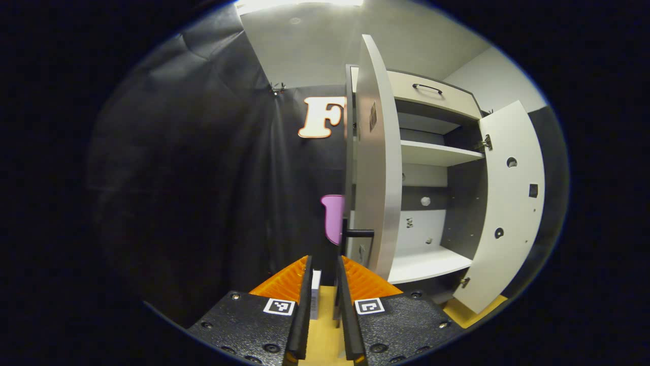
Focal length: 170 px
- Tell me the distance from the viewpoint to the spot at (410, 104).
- The spot at (410, 104) sits about 40.9 cm away.
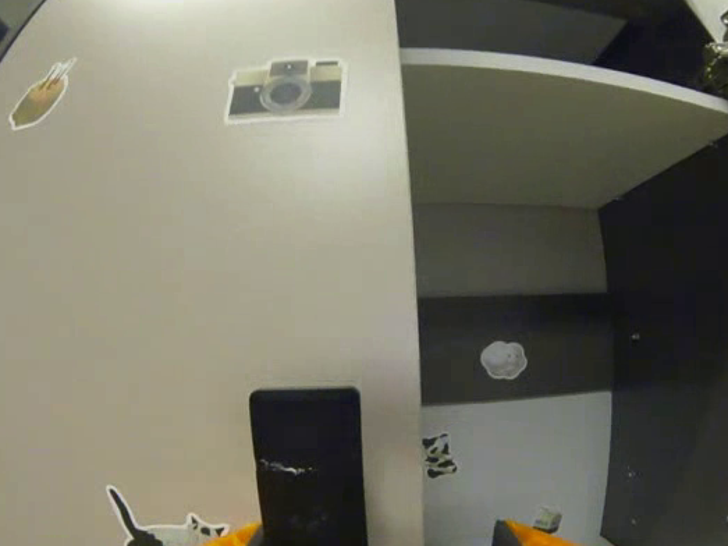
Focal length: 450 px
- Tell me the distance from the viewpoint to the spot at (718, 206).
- The spot at (718, 206) sits about 24.8 cm away.
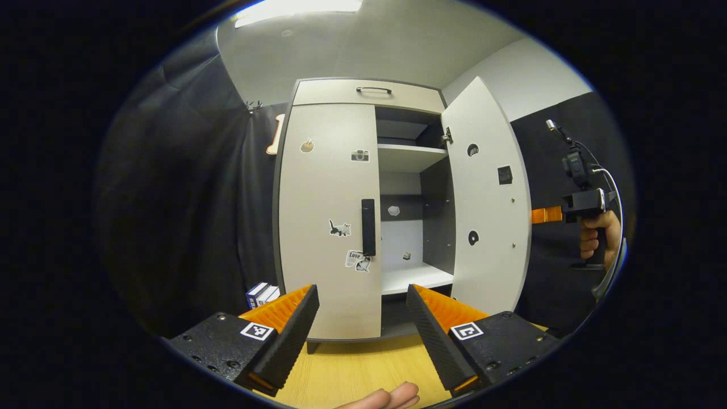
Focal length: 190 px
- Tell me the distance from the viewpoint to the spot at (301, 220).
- The spot at (301, 220) sits about 41.3 cm away.
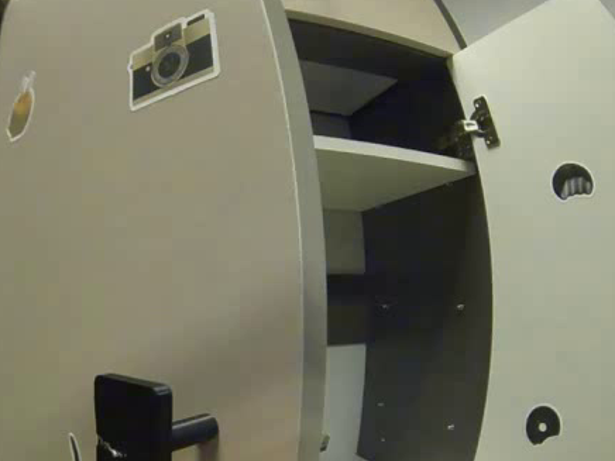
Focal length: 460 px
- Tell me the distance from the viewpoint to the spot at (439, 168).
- The spot at (439, 168) sits about 49.5 cm away.
